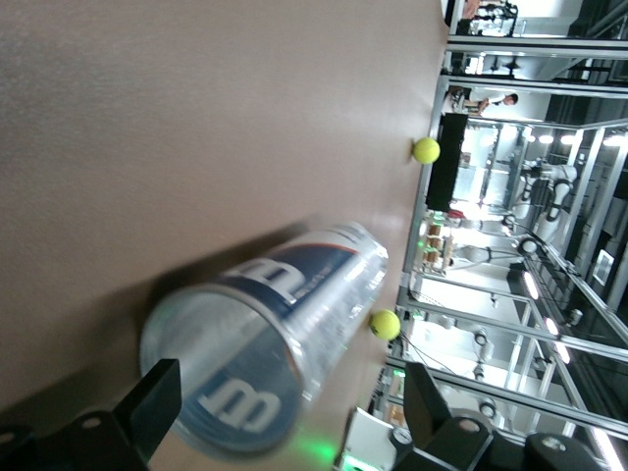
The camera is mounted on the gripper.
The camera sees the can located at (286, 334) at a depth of 0.160m.
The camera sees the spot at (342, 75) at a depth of 0.345m.
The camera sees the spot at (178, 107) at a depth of 0.155m.
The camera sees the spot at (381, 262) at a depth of 0.301m.
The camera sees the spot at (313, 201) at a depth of 0.336m.
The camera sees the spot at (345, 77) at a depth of 0.355m.
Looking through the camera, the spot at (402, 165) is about 0.879m away.
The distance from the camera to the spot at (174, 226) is 0.167m.
